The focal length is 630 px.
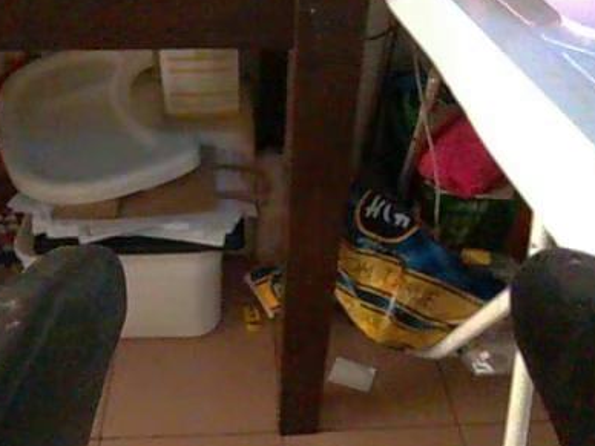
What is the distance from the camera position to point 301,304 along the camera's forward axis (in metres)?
0.733

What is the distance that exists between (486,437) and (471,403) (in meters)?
0.057

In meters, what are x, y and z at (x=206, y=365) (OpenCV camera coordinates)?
(-0.143, 0.224, 0.961)

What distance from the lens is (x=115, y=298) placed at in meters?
0.096

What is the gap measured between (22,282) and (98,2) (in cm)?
46.5

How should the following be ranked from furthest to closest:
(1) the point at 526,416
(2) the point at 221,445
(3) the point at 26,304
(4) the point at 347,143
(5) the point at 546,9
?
(2) the point at 221,445
(1) the point at 526,416
(4) the point at 347,143
(5) the point at 546,9
(3) the point at 26,304

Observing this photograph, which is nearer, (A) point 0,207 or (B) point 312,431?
(B) point 312,431

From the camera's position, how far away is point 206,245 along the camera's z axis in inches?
34.71

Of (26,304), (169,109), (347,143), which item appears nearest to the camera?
(26,304)

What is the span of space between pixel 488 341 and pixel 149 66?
73.3cm

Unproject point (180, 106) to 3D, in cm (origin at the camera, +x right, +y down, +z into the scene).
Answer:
(-19.0, -18.8, 100.9)

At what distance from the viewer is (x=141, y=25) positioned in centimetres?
50.8

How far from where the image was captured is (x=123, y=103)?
1030 millimetres

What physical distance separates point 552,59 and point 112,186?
70.3 cm

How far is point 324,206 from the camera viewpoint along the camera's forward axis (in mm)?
638

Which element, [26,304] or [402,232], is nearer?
[26,304]

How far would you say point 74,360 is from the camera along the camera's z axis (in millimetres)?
78

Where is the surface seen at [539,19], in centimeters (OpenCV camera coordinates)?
(12.9, -10.9, 34.0)

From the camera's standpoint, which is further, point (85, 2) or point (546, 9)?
point (85, 2)

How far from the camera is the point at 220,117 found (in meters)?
1.023

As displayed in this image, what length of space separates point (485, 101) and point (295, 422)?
65.7cm

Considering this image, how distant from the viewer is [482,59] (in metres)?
0.317

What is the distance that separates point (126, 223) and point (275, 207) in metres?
0.226
